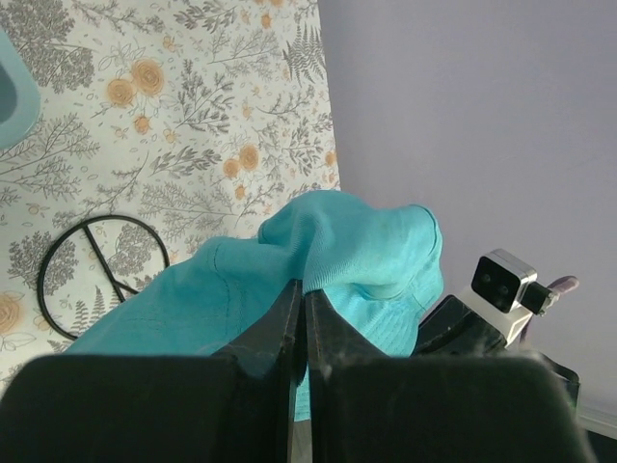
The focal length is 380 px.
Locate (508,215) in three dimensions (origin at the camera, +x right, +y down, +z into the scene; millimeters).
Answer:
(362, -39, 682)

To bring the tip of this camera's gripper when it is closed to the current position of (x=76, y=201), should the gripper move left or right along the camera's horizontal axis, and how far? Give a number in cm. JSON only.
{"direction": "left", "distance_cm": 23.9}

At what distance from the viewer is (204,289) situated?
0.148m

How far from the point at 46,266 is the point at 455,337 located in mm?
389

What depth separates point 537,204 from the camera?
0.649m

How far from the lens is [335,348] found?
7.9cm

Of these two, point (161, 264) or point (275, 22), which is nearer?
point (161, 264)

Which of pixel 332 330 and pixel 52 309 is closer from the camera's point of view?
pixel 332 330

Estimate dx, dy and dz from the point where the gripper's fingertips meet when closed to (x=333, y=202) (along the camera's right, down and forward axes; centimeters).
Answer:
(1.3, -3.3, 0.4)

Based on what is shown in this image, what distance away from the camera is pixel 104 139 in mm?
399

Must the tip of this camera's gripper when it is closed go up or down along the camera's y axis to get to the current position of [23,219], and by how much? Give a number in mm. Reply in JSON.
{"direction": "up", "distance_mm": 35}

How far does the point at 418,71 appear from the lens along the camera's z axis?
67.0 centimetres

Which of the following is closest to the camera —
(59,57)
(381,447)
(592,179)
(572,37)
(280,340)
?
(381,447)

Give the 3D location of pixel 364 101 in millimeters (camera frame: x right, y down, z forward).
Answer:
(107, -270, 749)

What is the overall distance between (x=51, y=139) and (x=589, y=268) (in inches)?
31.59

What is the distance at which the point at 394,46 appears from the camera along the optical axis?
0.677 m

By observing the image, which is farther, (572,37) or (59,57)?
(572,37)

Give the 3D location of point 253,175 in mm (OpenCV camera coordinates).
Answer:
(-91, -96, 586)

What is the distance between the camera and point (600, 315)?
0.664 metres

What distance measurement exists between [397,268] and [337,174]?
2.124 feet

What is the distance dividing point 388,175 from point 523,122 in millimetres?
264

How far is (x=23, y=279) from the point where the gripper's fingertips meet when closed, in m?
0.340

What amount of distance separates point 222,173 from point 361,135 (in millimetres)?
359

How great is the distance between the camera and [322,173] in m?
0.739

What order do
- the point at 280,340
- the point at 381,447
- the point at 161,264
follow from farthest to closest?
the point at 161,264, the point at 280,340, the point at 381,447

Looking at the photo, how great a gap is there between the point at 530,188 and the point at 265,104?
1.552 ft

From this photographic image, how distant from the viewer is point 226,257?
0.480 ft
